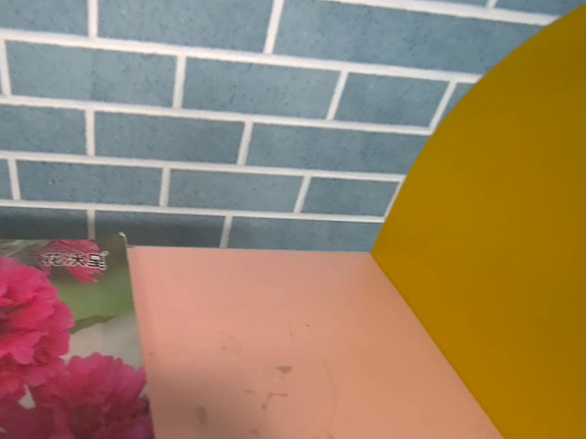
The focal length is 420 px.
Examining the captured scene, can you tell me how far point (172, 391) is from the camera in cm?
13.7

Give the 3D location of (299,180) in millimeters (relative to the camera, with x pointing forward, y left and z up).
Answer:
(388, -1, 30)

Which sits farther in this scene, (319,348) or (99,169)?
(99,169)

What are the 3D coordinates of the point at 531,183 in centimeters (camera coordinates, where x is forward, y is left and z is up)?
(17.1, -7.5, 1.0)

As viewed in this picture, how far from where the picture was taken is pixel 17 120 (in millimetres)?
280

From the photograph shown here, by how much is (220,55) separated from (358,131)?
0.13 metres

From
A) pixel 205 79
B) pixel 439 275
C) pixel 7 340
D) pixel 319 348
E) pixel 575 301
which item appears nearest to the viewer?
pixel 7 340

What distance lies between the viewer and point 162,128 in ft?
1.05

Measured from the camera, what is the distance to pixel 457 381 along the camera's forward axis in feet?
0.60

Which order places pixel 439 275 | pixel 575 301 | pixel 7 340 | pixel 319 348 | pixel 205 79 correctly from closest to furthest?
pixel 7 340 < pixel 575 301 < pixel 319 348 < pixel 439 275 < pixel 205 79

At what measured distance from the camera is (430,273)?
0.676ft

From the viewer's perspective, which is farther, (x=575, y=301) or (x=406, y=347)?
(x=406, y=347)

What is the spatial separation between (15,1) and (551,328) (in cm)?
31.7

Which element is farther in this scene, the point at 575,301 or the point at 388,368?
the point at 388,368

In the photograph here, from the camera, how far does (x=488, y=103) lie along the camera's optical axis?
0.623ft

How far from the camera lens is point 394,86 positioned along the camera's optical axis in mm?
371

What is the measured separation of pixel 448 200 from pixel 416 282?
3.7 centimetres

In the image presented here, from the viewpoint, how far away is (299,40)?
1.068 ft

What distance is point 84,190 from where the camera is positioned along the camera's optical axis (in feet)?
1.07

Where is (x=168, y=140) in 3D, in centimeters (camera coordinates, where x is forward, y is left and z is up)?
(32.9, 10.0, 5.9)

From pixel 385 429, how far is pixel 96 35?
276mm

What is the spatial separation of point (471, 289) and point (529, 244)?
2.6 cm

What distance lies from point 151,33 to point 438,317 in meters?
0.24
